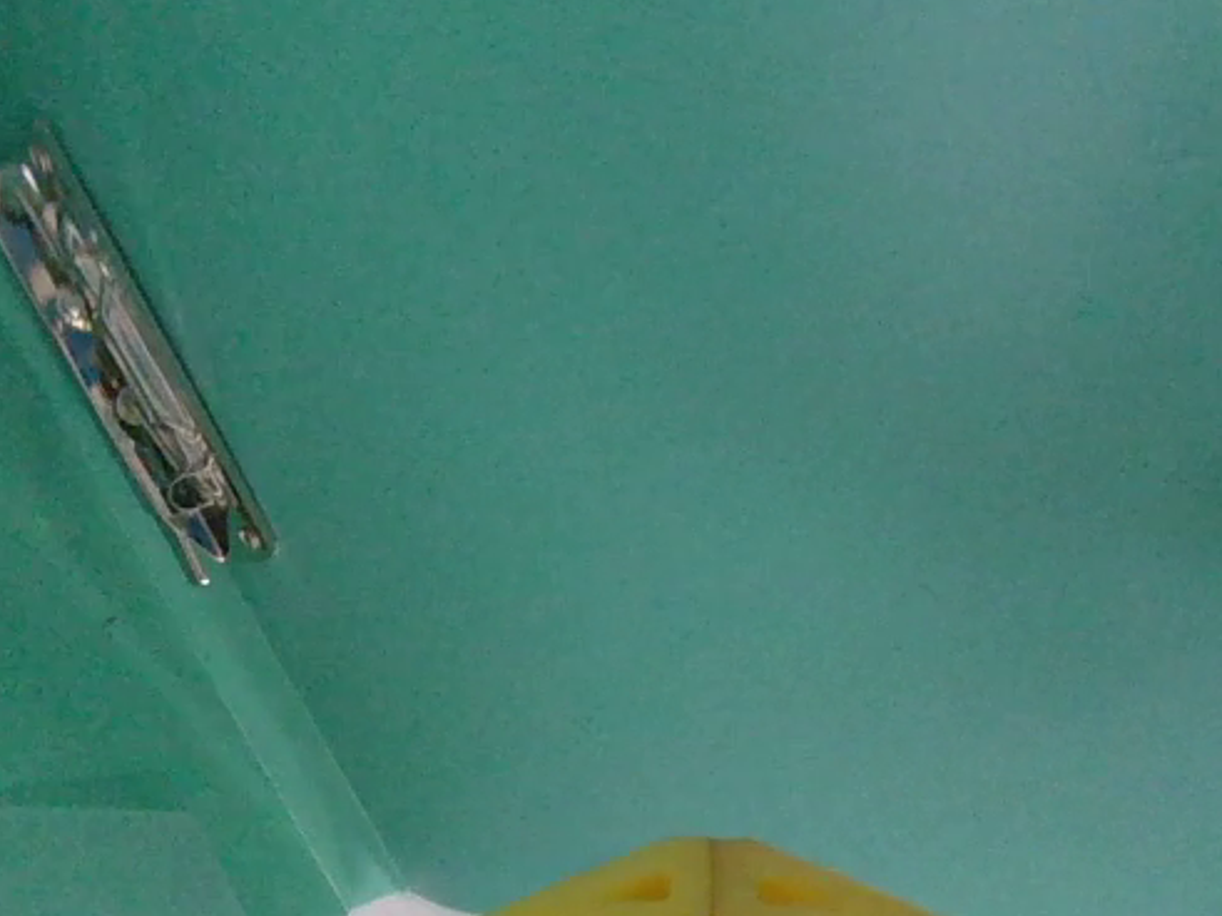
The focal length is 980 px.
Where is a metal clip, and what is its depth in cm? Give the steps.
Pixel: (53, 237)
Opposite edges: (14, 166), (229, 555)
Apparent size = sqrt((229 - 14)**2 + (555 - 166)**2) = 444 px
Physical size ~ 9.3 cm
Depth = focal length * physical size / apparent size = 980 * 9.3 / 444 = 20.5 cm
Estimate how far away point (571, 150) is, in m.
0.12
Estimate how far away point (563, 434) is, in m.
0.15
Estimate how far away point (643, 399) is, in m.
0.14
